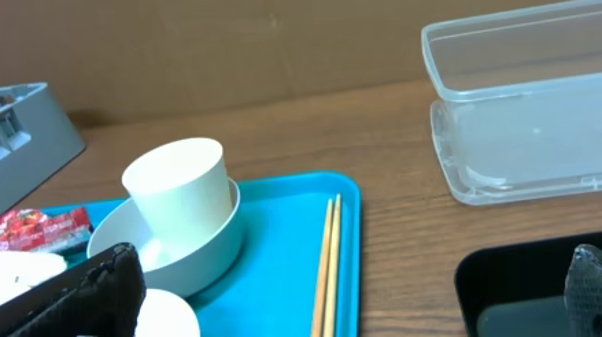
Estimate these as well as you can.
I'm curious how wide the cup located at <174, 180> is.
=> Roughly 6.7 cm.
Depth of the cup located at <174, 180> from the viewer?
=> Roughly 34.1 cm.
